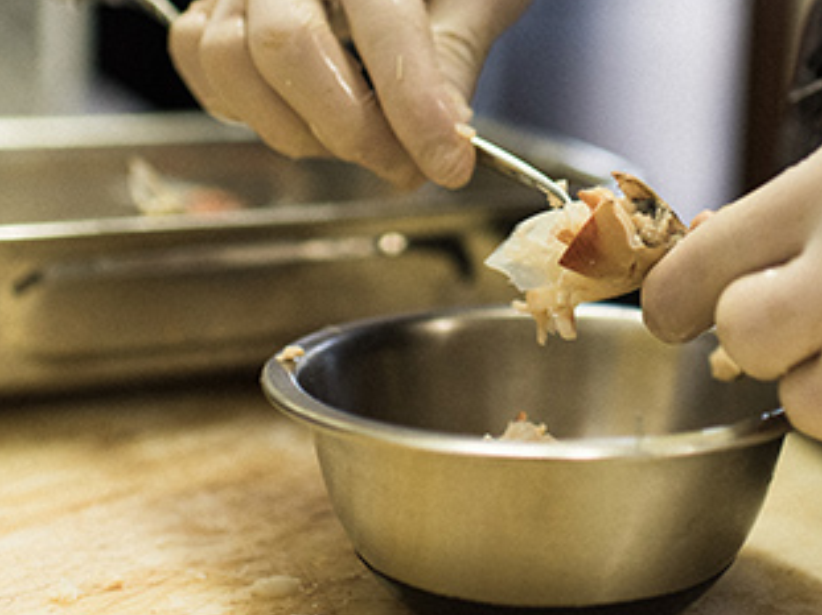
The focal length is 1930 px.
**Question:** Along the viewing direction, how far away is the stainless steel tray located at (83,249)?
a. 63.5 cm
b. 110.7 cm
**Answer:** a

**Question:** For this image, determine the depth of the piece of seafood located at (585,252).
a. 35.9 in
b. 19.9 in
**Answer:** b

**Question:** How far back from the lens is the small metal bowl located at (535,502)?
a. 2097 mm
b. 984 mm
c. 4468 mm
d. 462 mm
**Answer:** d

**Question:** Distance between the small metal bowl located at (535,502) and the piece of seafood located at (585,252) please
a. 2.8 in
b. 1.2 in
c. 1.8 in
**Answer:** a

